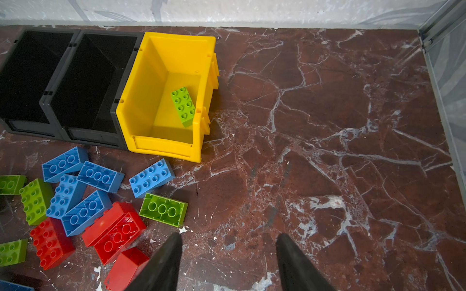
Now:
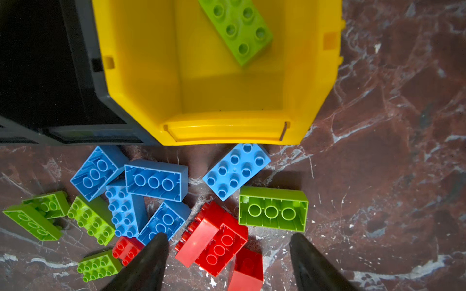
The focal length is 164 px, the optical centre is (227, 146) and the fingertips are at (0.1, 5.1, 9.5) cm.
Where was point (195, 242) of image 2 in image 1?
[103, 222]
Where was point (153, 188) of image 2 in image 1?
[95, 180]
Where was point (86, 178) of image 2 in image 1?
[54, 165]
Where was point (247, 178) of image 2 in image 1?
[155, 183]
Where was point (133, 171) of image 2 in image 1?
[88, 165]
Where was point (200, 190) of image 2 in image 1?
[126, 194]
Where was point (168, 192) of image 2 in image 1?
[103, 184]
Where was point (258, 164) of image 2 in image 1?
[163, 174]
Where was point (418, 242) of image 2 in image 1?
[255, 259]
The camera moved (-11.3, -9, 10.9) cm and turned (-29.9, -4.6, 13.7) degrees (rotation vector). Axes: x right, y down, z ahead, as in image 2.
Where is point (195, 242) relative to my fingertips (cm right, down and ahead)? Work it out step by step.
In image 1: (103, 222)
Lens distortion: small
Corrected for the turn = (103, 222) rotated by (29.9, 4.6, -13.7) degrees = (144, 152)
Shift in y = 152 - 242 = -90 px
Pixels from centre = 152 - 146 = 6 px
Depth = (focal length × move down - pixels from centre × move ahead) / shift = (164 × (-9) - 6 × 10.9) / (-90) = (-1476 - 65.4) / (-90) = -1541.4 / (-90) = 17.1 cm
Right of the camera ≈ -3.3 cm
Down from the camera ≈ 9.3 cm
Offset = (right, down, depth) - fingertips = (-3.3, 9.3, 17.1) - (0.1, 5.1, 9.5) = (-3.4, 4.2, 7.6) cm
Would closing now pinch that exact spot? no
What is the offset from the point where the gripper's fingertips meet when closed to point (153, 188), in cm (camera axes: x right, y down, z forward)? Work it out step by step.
In image 1: (95, 180)
Lens distortion: small
Corrected for the turn = (95, 180) rotated by (29.9, 4.6, -13.7) degrees = (118, 121)
Shift in y = 121 - 188 = -67 px
Pixels from centre = 121 - 146 = -25 px
Depth = (focal length × move down - pixels from centre × move ahead) / shift = (164 × (-9) - (-25) × 10.9) / (-67) = (-1476 - (-272.5)) / (-67) = -1203.5 / (-67) = 18.0 cm
Right of the camera ≈ -8.1 cm
Down from the camera ≈ 4.4 cm
Offset = (right, down, depth) - fingertips = (-8.1, 4.4, 18.0) - (0.1, 5.1, 9.5) = (-8.2, -0.7, 8.5) cm
Would closing now pinch that exact spot? no
